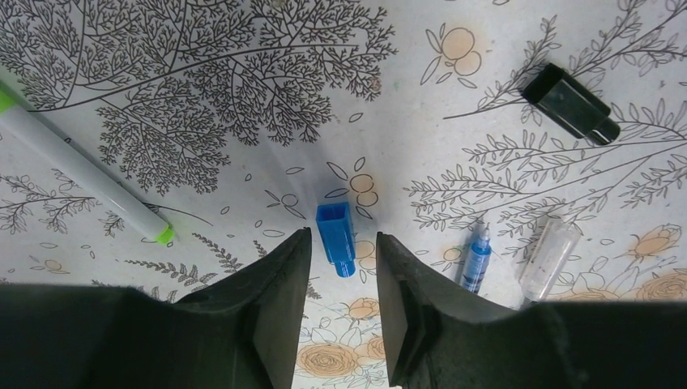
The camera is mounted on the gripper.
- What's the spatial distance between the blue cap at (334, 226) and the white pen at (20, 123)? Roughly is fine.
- Looks like 119 mm.
